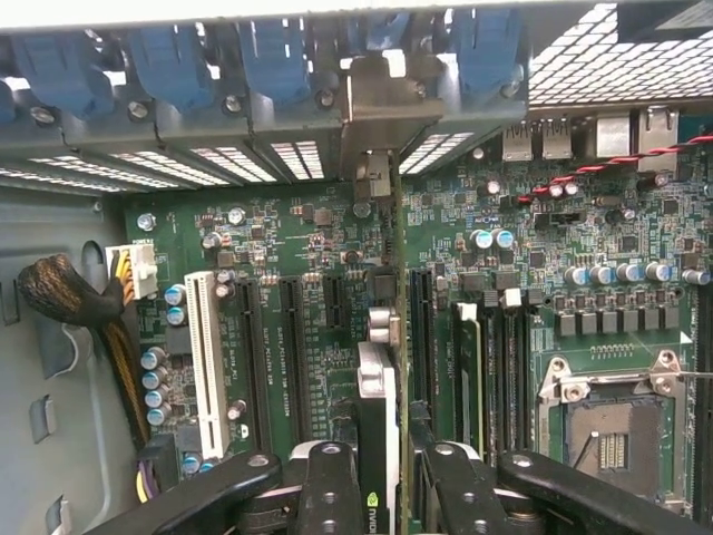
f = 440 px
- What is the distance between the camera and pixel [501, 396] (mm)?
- 217 millimeters
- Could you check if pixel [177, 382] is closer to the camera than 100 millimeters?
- no
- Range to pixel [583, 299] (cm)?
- 21.5 centimeters
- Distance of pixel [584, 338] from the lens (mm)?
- 217 millimeters
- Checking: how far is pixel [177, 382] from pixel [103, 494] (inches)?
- 2.1 inches
